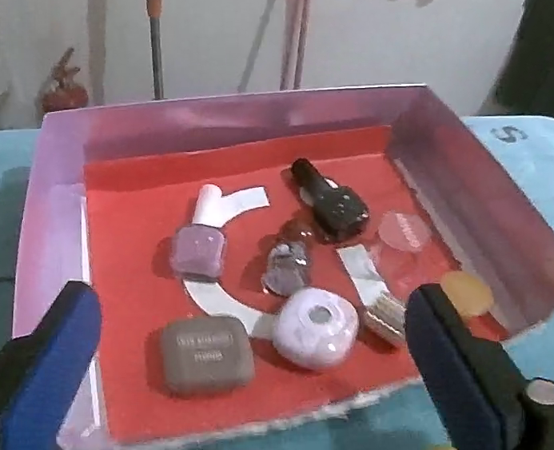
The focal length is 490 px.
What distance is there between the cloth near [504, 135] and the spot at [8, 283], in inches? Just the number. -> 19.2
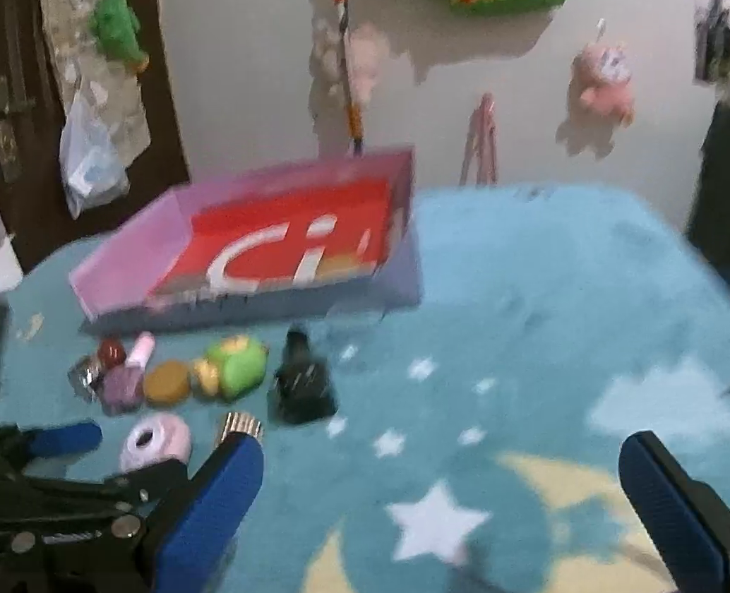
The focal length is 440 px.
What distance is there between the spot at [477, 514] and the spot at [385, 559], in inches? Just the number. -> 1.8
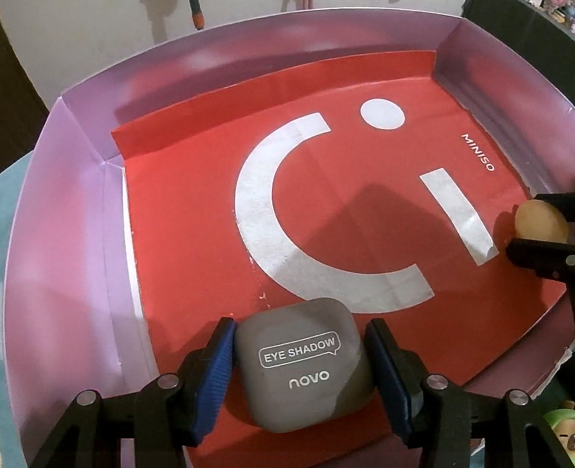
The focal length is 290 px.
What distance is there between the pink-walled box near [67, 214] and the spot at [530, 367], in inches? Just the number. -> 10.0
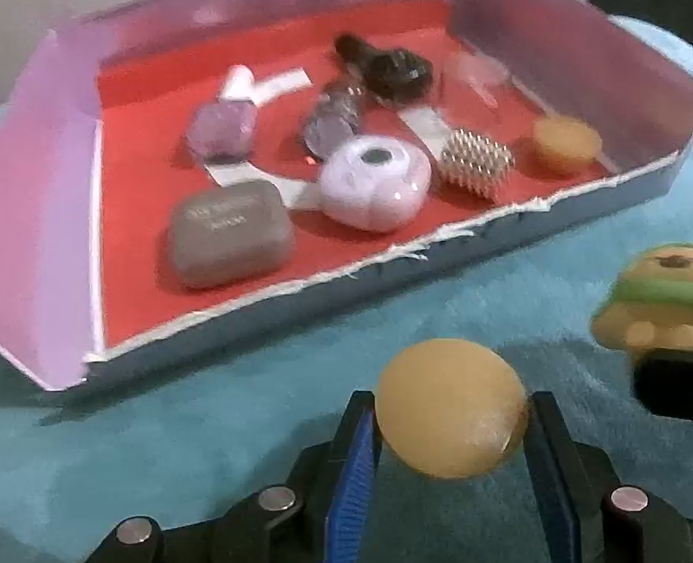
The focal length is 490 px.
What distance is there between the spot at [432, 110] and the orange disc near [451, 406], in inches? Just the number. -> 8.2
